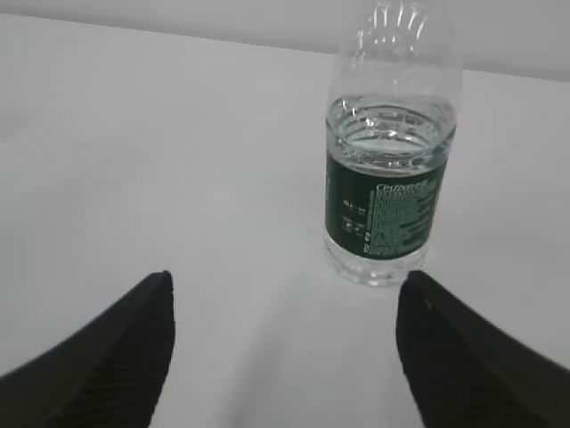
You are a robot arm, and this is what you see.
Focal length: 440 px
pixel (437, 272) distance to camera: 0.25 meters
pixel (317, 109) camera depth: 0.40 meters
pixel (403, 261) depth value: 0.23 meters
